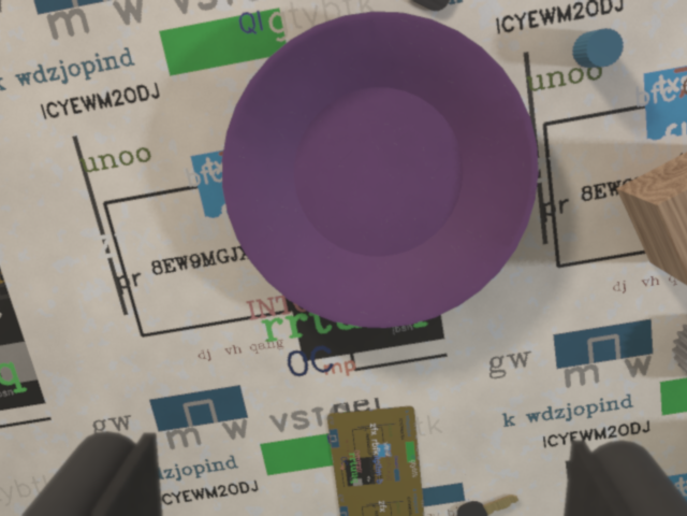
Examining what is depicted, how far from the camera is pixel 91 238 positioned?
365mm

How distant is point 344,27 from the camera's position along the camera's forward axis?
312 millimetres

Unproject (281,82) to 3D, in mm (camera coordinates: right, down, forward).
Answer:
(-31, -89, 324)

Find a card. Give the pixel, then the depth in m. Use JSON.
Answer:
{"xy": [377, 462], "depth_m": 0.399}

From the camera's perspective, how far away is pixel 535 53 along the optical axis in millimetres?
333

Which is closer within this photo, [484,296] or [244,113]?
[244,113]

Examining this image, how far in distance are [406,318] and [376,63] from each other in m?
0.14

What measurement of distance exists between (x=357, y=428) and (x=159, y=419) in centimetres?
12.3

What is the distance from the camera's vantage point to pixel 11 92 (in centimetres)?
34.4

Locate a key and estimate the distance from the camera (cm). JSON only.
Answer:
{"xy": [486, 507], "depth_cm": 40.4}

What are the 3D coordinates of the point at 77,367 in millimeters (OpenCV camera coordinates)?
(-160, 66, 386)

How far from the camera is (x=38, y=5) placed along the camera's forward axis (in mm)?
332

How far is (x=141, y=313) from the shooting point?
376 mm

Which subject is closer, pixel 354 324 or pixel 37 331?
pixel 354 324

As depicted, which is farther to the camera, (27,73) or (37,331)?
(37,331)

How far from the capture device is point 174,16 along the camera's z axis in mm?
332

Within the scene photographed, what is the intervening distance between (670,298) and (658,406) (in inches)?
2.74

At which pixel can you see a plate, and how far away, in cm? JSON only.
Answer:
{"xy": [380, 169], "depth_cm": 34.7}

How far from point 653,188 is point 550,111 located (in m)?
0.07

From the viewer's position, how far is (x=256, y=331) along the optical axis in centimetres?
37.8

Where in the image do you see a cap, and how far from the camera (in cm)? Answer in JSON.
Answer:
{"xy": [598, 48], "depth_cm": 31.2}
